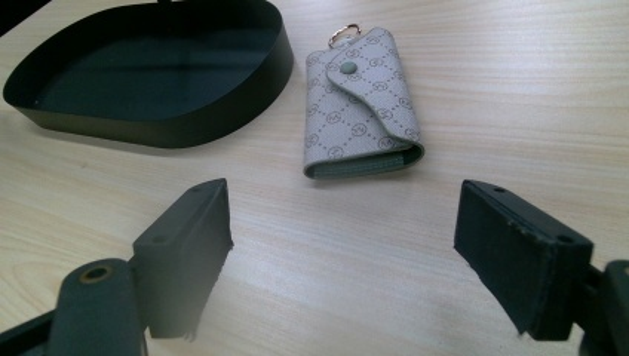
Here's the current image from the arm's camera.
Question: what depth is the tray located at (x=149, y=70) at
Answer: 30.9 cm

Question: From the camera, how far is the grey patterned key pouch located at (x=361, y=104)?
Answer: 18.3 cm

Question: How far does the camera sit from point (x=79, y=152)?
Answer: 26.2 cm

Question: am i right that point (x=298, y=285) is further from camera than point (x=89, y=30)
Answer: no

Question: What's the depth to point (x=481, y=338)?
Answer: 12.6 cm

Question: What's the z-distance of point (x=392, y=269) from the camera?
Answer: 15.0 cm

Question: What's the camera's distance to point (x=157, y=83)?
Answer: 29.1 cm

